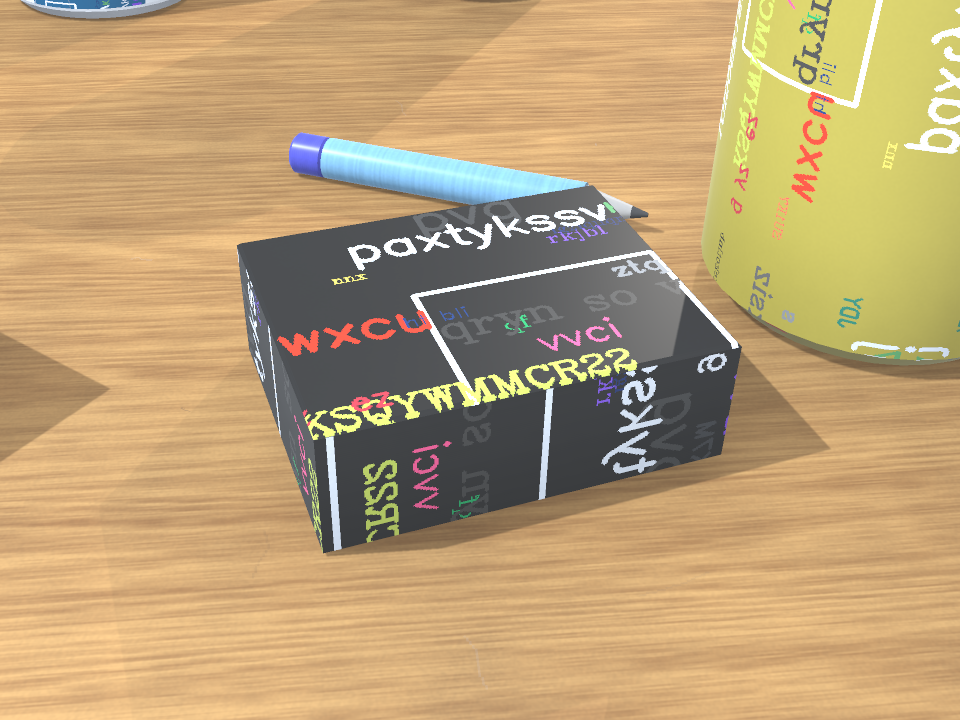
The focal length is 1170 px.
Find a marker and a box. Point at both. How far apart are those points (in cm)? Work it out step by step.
Marker: pixel (426, 173), depth ~ 32.3 cm
Box: pixel (478, 361), depth ~ 22.1 cm
Difference in the image plane ~ 5.4 cm
Depth difference = 32.3 - 22.1 = 10.2 cm
Distance = sqrt(difference in the image plane**2 + depth difference**2) = sqrt(5.4**2 + 10.2**2) = 11.5 cm
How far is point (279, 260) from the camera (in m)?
0.248
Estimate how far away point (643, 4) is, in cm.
45.8
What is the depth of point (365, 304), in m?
0.235
